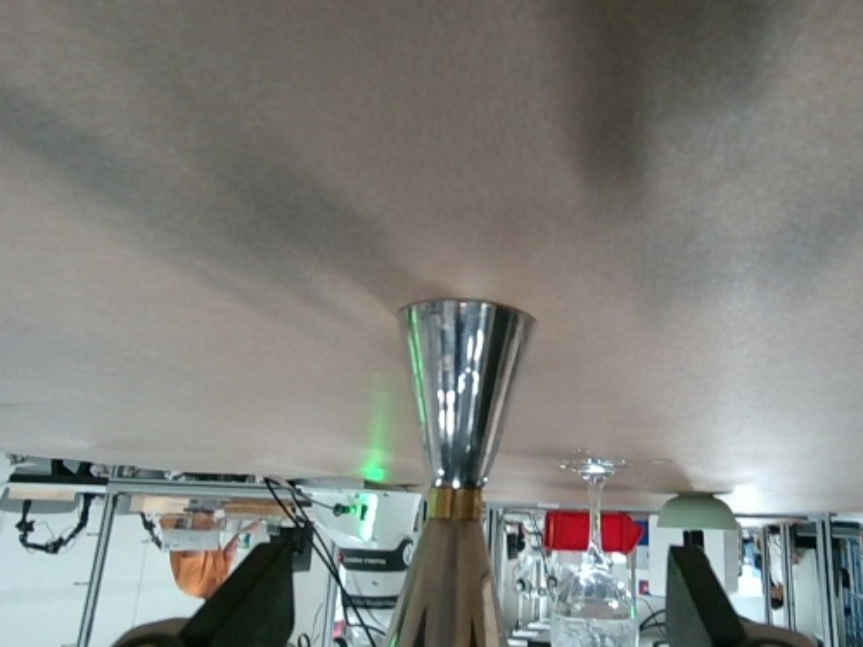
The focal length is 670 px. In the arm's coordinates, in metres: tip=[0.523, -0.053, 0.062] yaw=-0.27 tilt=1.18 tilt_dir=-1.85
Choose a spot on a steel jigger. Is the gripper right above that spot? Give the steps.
Steel jigger: pixel (460, 431)
Going straight down, the gripper lands at: (478, 587)
Error right in the image ~ -0.006 m
Error up in the image ~ -0.004 m
Image right, in the arm's axes = (cos(yaw), sin(yaw)) = (cos(-0.27), sin(-0.27)) = (0.964, -0.267)
Image up, in the arm's axes = (-sin(yaw), cos(yaw)) = (0.267, 0.964)
Move = error right * image right + error up * image up = -0.006 * (0.964, -0.267) + (-0.004) * (0.267, 0.964) = (-0.007, -0.002) m
Goal = tip + move = (0.523, -0.053) + (-0.007, -0.002) = (0.516, -0.055) m
Length of the move = sqrt((-0.007)**2 + (-0.002)**2) = 0.007 m
Lined up (within 0.02 m)? 0.007 < 0.02, so yes
